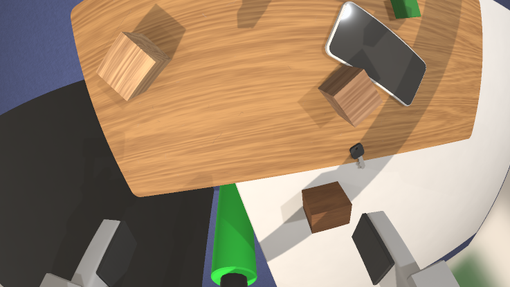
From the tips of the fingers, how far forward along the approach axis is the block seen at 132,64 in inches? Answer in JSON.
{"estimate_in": 4}

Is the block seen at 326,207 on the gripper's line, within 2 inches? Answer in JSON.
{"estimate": false}

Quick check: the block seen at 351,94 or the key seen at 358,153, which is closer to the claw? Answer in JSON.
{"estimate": "block"}

